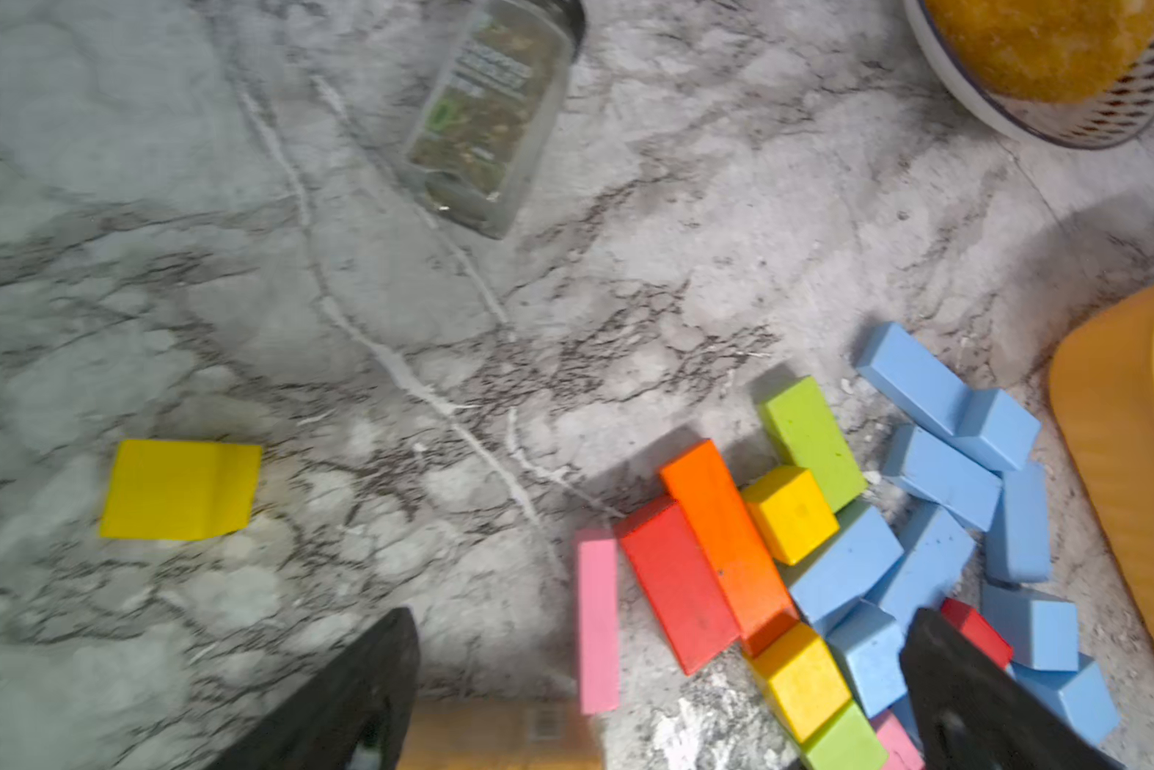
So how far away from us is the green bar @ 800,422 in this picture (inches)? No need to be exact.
9 in
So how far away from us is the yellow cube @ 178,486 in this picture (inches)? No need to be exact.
6 in
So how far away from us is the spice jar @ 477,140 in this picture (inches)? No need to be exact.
8 in
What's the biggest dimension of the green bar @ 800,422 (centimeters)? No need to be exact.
6 cm
